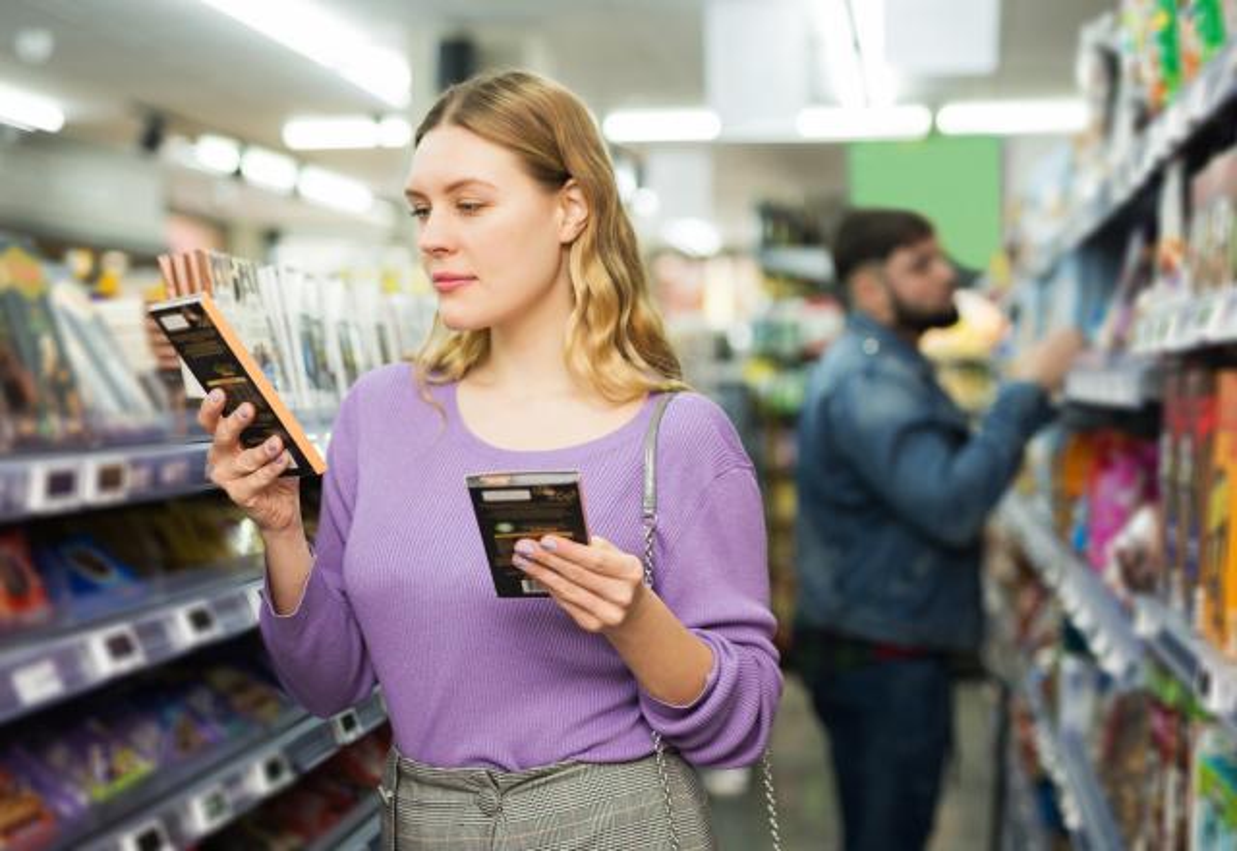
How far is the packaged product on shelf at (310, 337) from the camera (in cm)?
166.9
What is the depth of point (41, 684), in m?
1.560
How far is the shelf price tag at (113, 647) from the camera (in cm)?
177.1
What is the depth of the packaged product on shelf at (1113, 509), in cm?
285.4
